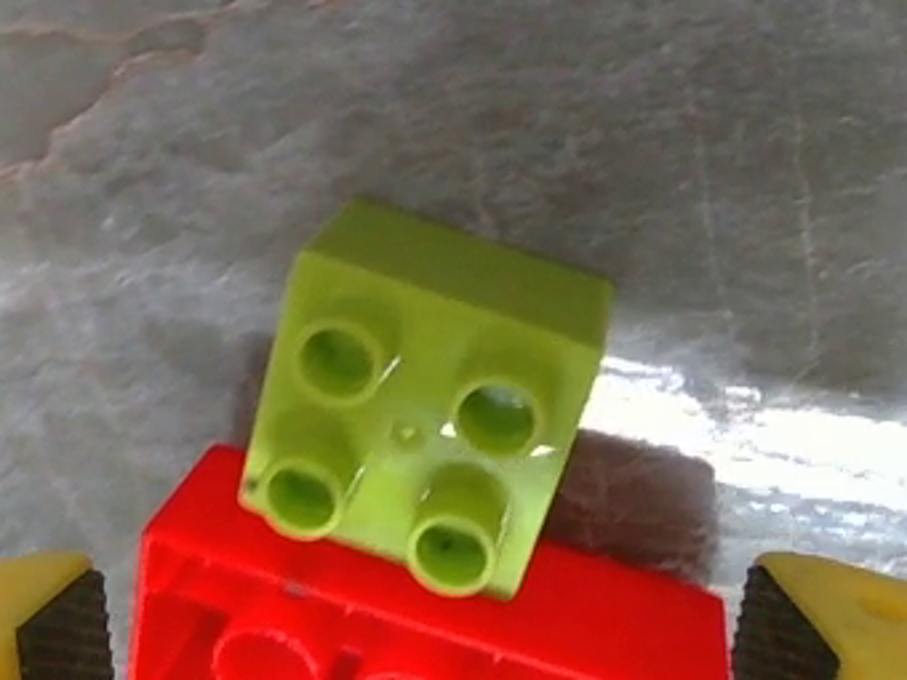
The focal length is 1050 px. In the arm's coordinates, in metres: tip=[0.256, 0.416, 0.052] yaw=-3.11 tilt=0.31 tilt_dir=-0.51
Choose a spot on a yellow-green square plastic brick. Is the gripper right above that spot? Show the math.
Yellow-green square plastic brick: pixel (438, 350)
Spot straight below the gripper: (449, 530)
Error right in the image ≈ -0.002 m
Error up in the image ≈ 0.017 m
Image right, in the arm's axes = (cos(yaw), sin(yaw)) = (cos(-3.11), sin(-3.11)) = (-1.000, -0.032)
Image up, in the arm's axes = (-sin(yaw), cos(yaw)) = (0.032, -1.000)
Move = error right * image right + error up * image up = -0.002 * (-1.000, -0.032) + 0.017 * (0.032, -1.000) = (0.003, -0.017) m
Target = tip + move = (0.256, 0.416) + (0.003, -0.017) = (0.259, 0.399) m
Length of the move = sqrt(0.003^2 + (-0.017)^2) = 0.017 m
Lined up (within 0.02 m)? 0.017 < 0.02, so yes
